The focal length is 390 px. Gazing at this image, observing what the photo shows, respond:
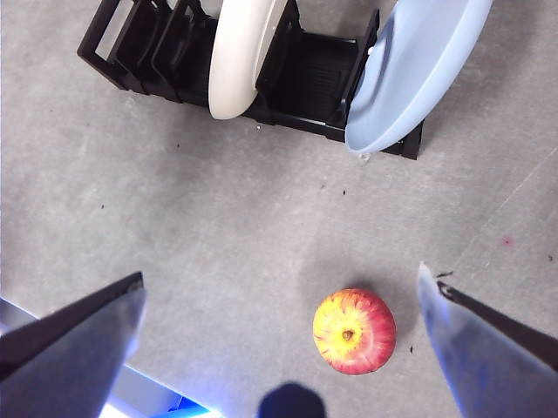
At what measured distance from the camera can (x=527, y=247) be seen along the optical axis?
360mm

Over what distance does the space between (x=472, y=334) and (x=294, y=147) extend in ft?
1.228

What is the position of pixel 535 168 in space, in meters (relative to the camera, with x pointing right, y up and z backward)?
(0.237, 0.037, -0.375)

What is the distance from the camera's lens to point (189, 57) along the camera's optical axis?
49.3cm

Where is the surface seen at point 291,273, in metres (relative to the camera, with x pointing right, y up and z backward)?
(0.006, -0.070, -0.412)

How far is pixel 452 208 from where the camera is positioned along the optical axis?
38.6 centimetres

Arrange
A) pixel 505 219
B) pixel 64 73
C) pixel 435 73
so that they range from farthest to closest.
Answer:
pixel 64 73 → pixel 505 219 → pixel 435 73

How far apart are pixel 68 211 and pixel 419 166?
432mm

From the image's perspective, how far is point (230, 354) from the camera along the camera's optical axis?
0.080 m

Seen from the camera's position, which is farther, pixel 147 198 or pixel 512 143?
pixel 147 198

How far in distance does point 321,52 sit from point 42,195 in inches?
16.00

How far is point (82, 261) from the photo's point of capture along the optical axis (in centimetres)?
48.2

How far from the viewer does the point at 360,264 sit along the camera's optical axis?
39.6 cm

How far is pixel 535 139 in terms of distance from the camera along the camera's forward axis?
38.1cm

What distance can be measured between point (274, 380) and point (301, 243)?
13.8cm

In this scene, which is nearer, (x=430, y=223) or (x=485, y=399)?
(x=485, y=399)

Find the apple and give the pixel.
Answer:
[354,331]

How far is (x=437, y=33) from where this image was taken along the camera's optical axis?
0.264m
